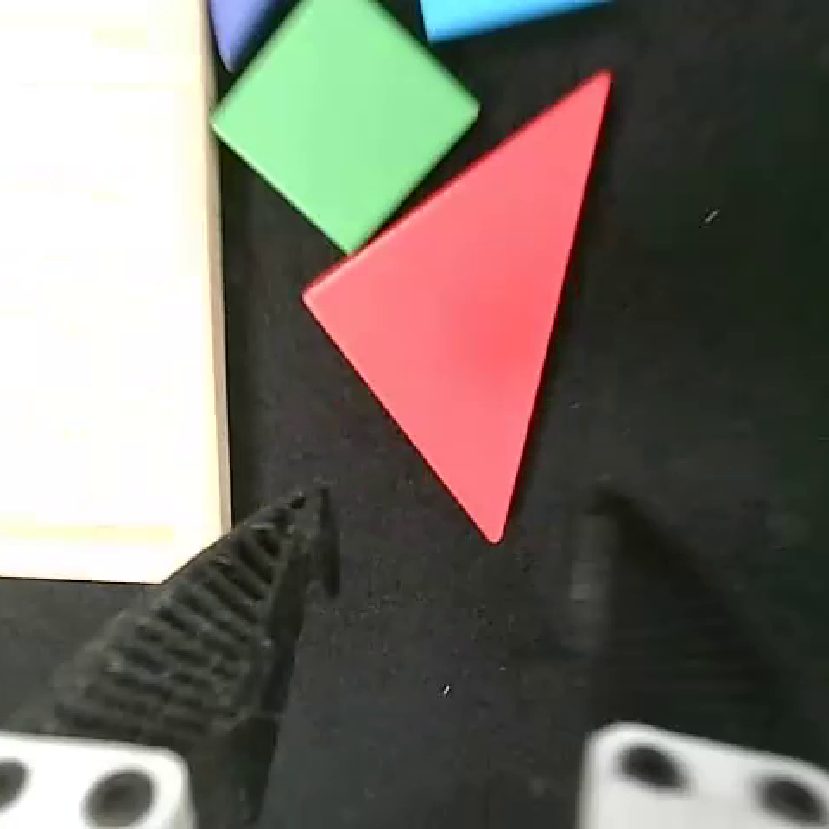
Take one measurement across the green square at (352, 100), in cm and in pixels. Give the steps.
Real size ~ 3.8 cm
Edge pixels: (272, 188), (413, 35)
Apparent size = sqrt((413 - 272)**2 + (188 - 35)**2) = 208 px
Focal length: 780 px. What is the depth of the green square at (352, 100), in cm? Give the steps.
Distance = focal length * real size / apparent size = 780 * 3.8 / 208 = 14.2 cm
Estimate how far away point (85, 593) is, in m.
0.19
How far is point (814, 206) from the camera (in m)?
0.15
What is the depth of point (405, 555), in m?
0.18
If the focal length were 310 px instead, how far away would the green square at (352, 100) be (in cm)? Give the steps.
Distance = focal length * real size / apparent size = 310 * 3.8 / 208 = 5.7 cm
